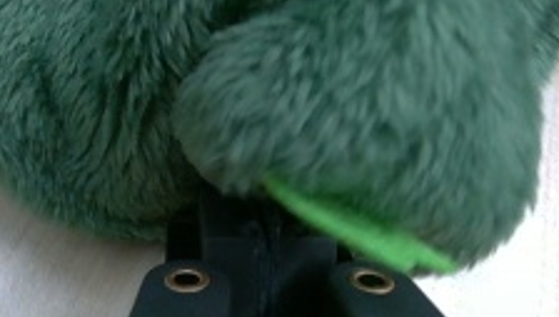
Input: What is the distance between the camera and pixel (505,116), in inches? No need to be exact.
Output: 3 in
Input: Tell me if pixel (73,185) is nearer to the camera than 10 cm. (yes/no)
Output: Yes
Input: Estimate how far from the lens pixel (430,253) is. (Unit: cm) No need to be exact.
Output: 8 cm
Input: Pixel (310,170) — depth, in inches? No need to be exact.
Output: 3 in
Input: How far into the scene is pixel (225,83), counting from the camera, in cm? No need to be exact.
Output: 7 cm
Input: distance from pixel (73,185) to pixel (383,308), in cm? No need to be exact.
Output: 5 cm
